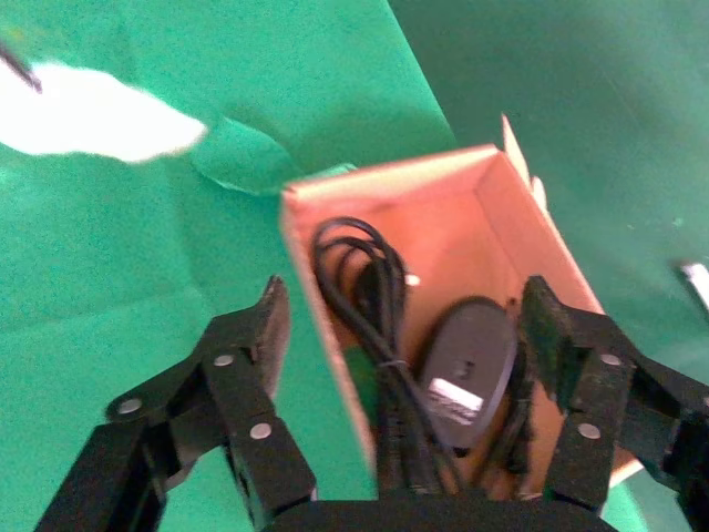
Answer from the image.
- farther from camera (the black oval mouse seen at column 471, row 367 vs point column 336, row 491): black oval mouse seen at column 471, row 367
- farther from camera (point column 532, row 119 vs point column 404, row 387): point column 532, row 119
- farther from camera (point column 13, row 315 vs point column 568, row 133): point column 568, row 133
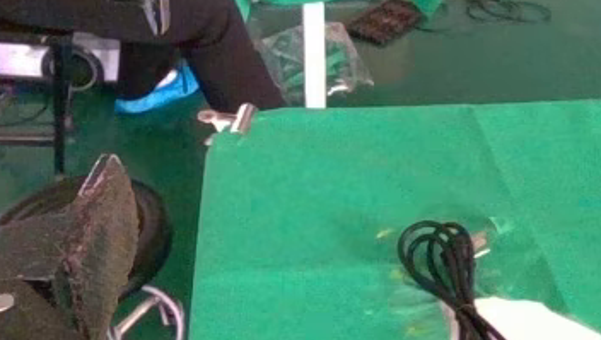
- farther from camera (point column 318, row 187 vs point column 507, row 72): point column 507, row 72
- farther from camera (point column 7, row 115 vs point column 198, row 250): point column 7, row 115
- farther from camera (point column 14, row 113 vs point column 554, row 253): point column 14, row 113
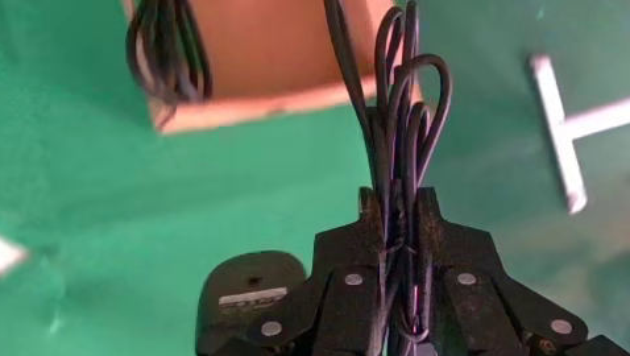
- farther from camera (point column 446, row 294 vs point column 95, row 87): point column 95, row 87
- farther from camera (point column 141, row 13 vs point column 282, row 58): point column 282, row 58
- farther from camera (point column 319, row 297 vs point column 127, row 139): point column 127, row 139
